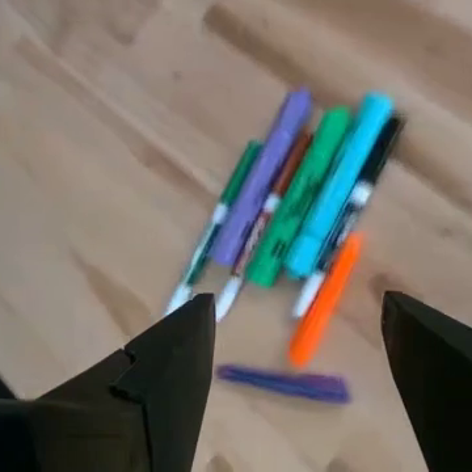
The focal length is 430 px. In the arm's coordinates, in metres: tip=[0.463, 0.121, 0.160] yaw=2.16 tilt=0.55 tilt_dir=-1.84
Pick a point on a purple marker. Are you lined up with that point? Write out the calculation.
Purple marker: pixel (291, 118)
Going straight down, the gripper lands at: (378, 279)
Gap right in the picture ~ -0.050 m
Gap up in the picture ~ 0.100 m
Picture right, in the arm's axes = (cos(yaw), sin(yaw)) = (cos(2.16), sin(2.16)) = (-0.556, 0.831)
Picture up, in the arm's axes = (-sin(yaw), cos(yaw)) = (-0.831, -0.556)
Move = gap right * picture right + gap up * picture up = -0.050 * (-0.556, 0.831) + 0.100 * (-0.831, -0.556) = (-0.055, -0.097) m
Target = tip + move = (0.463, 0.121) + (-0.055, -0.097) = (0.408, 0.024) m
Length of the move = sqrt((-0.055)**2 + (-0.097)**2) = 0.112 m
Lined up (within 0.02 m)? 0.112 >= 0.02, so no
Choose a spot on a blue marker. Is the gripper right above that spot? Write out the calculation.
Blue marker: pixel (376, 106)
Going straight down, the gripper lands at: (378, 279)
Gap right in the picture ~ 0.002 m
Gap up in the picture ~ 0.102 m
Picture right, in the arm's axes = (cos(yaw), sin(yaw)) = (cos(2.16), sin(2.16)) = (-0.556, 0.831)
Picture up, in the arm's axes = (-sin(yaw), cos(yaw)) = (-0.831, -0.556)
Move = gap right * picture right + gap up * picture up = 0.002 * (-0.556, 0.831) + 0.102 * (-0.831, -0.556) = (-0.086, -0.055) m
Target = tip + move = (0.463, 0.121) + (-0.086, -0.055) = (0.377, 0.066) m
Length of the move = sqrt((-0.086)**2 + (-0.055)**2) = 0.102 m
Lined up (within 0.02 m)? 0.102 >= 0.02, so no
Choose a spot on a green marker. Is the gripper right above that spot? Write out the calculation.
Green marker: pixel (265, 264)
Going straight down, the gripper lands at: (378, 279)
Gap right in the picture ~ -0.066 m
Gap up in the picture ~ 0.009 m
Picture right, in the arm's axes = (cos(yaw), sin(yaw)) = (cos(2.16), sin(2.16)) = (-0.556, 0.831)
Picture up, in the arm's axes = (-sin(yaw), cos(yaw)) = (-0.831, -0.556)
Move = gap right * picture right + gap up * picture up = -0.066 * (-0.556, 0.831) + 0.009 * (-0.831, -0.556) = (0.029, -0.060) m
Target = tip + move = (0.463, 0.121) + (0.029, -0.060) = (0.492, 0.061) m
Length of the move = sqrt(0.029**2 + (-0.060)**2) = 0.067 m
Lined up (within 0.02 m)? 0.067 >= 0.02, so no
